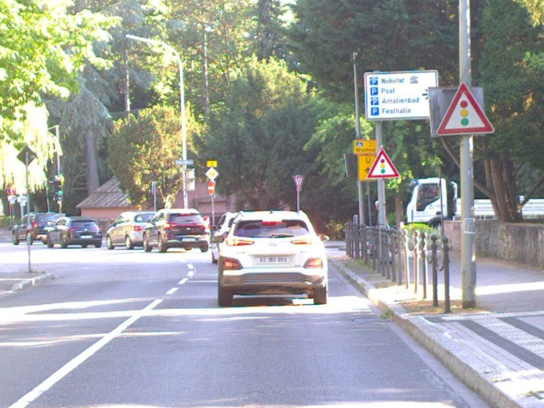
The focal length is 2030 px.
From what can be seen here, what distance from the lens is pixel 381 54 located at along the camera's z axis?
6067 cm

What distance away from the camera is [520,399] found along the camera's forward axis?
15.5 metres

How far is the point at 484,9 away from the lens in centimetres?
5820

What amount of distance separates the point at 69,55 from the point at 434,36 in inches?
498

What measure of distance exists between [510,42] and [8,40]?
50.9ft

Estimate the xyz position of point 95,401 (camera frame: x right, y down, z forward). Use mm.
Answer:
(-1489, 1654, 17126)

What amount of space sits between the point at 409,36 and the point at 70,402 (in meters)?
39.9

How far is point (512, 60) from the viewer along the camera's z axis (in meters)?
51.1

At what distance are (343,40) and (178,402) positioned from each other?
1588 inches

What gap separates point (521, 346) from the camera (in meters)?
20.7

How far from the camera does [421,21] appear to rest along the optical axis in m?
55.5

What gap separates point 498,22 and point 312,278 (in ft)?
77.6

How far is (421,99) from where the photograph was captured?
51402 millimetres

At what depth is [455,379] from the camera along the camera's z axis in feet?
64.0

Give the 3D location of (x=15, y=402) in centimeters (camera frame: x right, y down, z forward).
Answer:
(-215, 165, 1709)

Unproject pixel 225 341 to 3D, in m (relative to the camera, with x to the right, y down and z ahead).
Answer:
(-0.57, 1.67, 24.84)

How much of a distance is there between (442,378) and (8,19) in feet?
91.8

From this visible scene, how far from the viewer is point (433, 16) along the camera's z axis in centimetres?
5793
